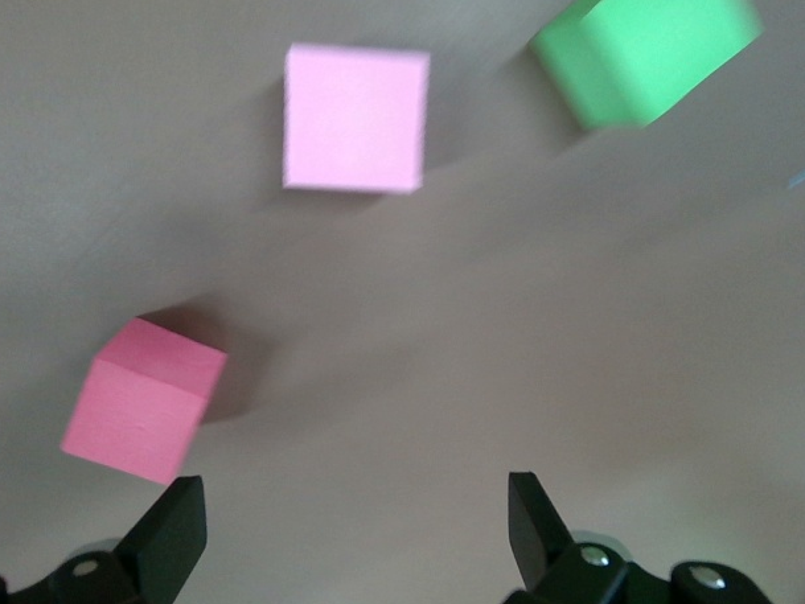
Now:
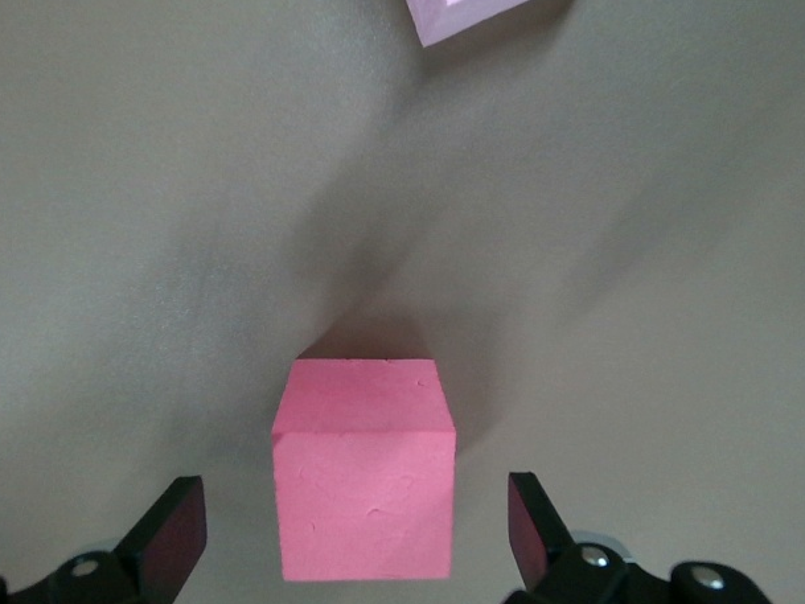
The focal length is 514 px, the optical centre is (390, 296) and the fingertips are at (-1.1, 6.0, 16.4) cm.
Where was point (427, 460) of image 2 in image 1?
[184, 409]
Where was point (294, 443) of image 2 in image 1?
[108, 368]
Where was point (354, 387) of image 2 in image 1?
[163, 350]
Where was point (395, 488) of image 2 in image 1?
[157, 418]
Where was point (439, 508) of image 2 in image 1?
[178, 439]
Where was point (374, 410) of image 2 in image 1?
[167, 369]
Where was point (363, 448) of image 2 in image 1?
[149, 388]
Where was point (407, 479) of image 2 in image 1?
[167, 415]
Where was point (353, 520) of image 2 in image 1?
[123, 428]
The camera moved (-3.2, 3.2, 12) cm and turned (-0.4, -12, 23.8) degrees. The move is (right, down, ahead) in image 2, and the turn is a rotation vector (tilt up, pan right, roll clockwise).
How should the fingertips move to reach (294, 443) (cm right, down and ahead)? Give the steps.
Same point in image 1: (108, 368)
Lens distortion: small, but the point shifts too little to triangulate reliably
Depth by eye ≈ 15.2 cm
Right of the camera = (x - centre x) · depth / focal length = (294 - 390) · 15.2 / 514 = -2.8 cm
Down from the camera = (y - centre y) · depth / focal length = (443 - 296) · 15.2 / 514 = 4.3 cm
Offset = (right, down, depth) - fingertips = (-2.8, 4.3, 15.2) - (-1.1, 6.0, 16.4) = (-1.7, -1.7, -1.2) cm
Is that point where the fingertips would close? maybe
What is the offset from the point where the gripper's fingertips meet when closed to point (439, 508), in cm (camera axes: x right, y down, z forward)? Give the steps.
Same point in image 1: (178, 439)
Lens distortion: small
Without the rotation = (178, 439) rotated by (0.4, 12, -23.8) degrees = (362, 477)
Disparity in x = 362 - 439 = -77 px
Pixels from centre = 362 - 390 = -28 px
Depth = (focal length · move right - pixels from centre · move ahead) / disparity = (514 · (-3.2) - (-28) · 12) / (-77) = (-1644.8 - (-336)) / (-77) = -1308.8 / (-77) = 17.0 cm
Right of the camera = (x - centre x) · depth / focal length = (439 - 390) · 17.0 / 514 = 1.6 cm
Down from the camera = (y - centre y) · depth / focal length = (508 - 296) · 17.0 / 514 = 7.0 cm
Offset = (right, down, depth) - fingertips = (1.6, 7.0, 17.0) - (-1.1, 6.0, 16.4) = (2.7, 1.0, 0.6) cm
Is that point where the fingertips would close? maybe
